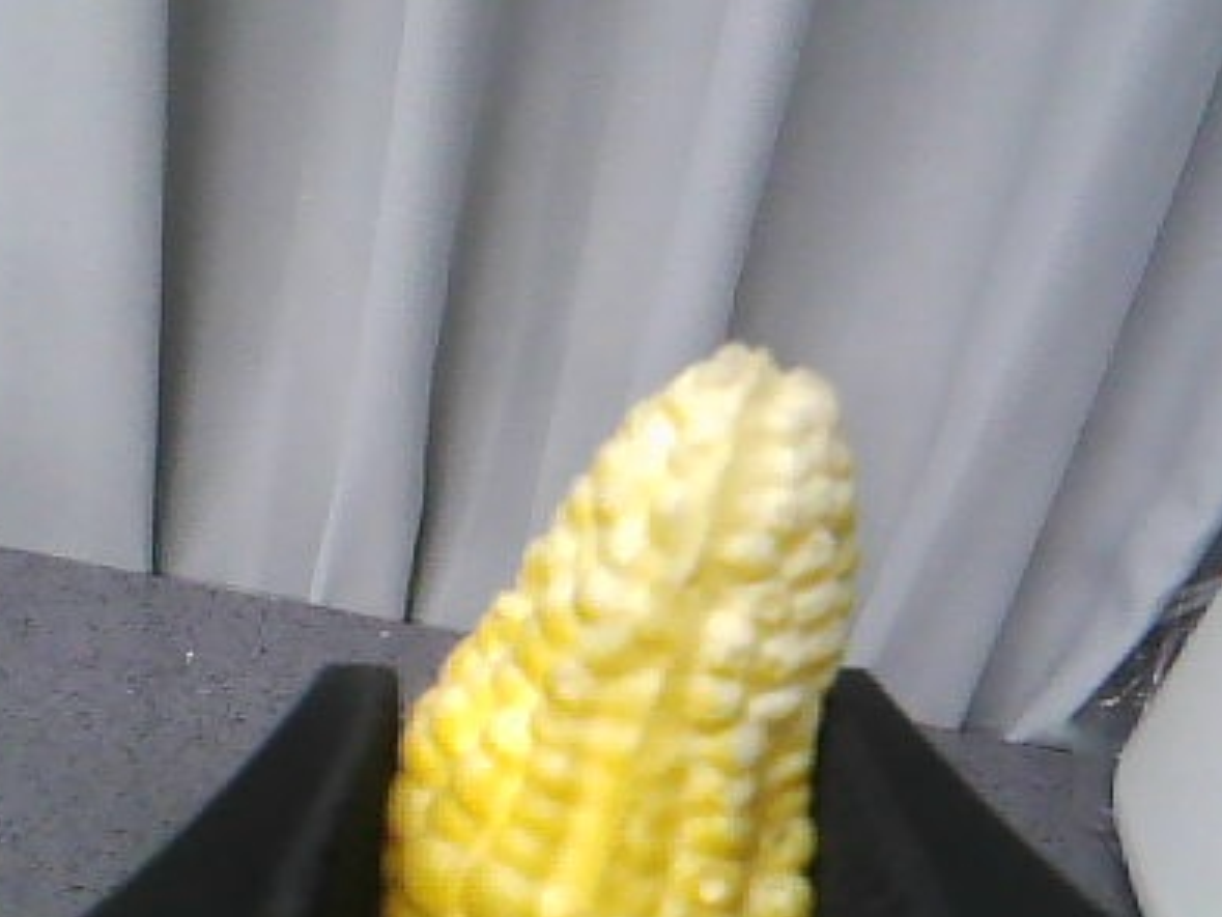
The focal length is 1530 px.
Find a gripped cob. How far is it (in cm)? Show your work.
Position in the image: (617, 697)
Endpoints: (402, 756), (805, 789)
Apparent size = sqrt((805 - 402)**2 + (789 - 756)**2) = 404 px
Real size ~ 2.8 cm
Distance from the camera = focal length * real size / apparent size = 1530 * 2.8 / 404 = 10.6 cm
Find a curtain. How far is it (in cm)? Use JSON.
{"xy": [73, 76], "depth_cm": 60.1}
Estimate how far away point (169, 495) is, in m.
0.723
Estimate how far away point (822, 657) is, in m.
0.106
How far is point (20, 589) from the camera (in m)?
0.674
